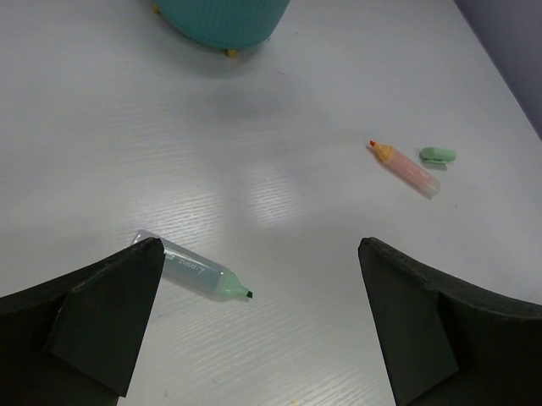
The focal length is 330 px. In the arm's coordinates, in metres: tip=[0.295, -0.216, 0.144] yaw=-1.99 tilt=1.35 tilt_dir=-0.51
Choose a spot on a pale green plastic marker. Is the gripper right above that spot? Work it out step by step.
Pale green plastic marker: pixel (187, 266)
Where the gripper would land: (205, 295)
Offset right in the image ≈ -0.017 m
Offset up in the image ≈ 0.019 m
Image right, in the arm's axes = (cos(yaw), sin(yaw)) = (cos(-1.99), sin(-1.99)) = (-0.407, -0.913)
Image up, in the arm's axes = (-sin(yaw), cos(yaw)) = (0.913, -0.407)
Move = offset right · image right + offset up · image up = -0.017 · (-0.407, -0.913) + 0.019 · (0.913, -0.407) = (0.024, 0.008) m
Target = tip + move = (0.295, -0.216) + (0.024, 0.008) = (0.319, -0.208) m
Distance to move = √(0.024² + 0.008²) = 0.025 m
Lined up (within 0.02 m)? 0.025 ≥ 0.02, so no
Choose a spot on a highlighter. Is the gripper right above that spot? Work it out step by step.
Highlighter: pixel (392, 158)
Where the gripper would land: (205, 295)
Offset right in the image ≈ 0.201 m
Offset up in the image ≈ 0.168 m
Image right, in the arm's axes = (cos(yaw), sin(yaw)) = (cos(-1.99), sin(-1.99)) = (-0.407, -0.913)
Image up, in the arm's axes = (-sin(yaw), cos(yaw)) = (0.913, -0.407)
Move = offset right · image right + offset up · image up = 0.201 · (-0.407, -0.913) + 0.168 · (0.913, -0.407) = (0.072, -0.252) m
Target = tip + move = (0.295, -0.216) + (0.072, -0.252) = (0.367, -0.468) m
Distance to move = √(0.072² + (-0.252)²) = 0.262 m
Lined up (within 0.02 m)? 0.262 ≥ 0.02, so no
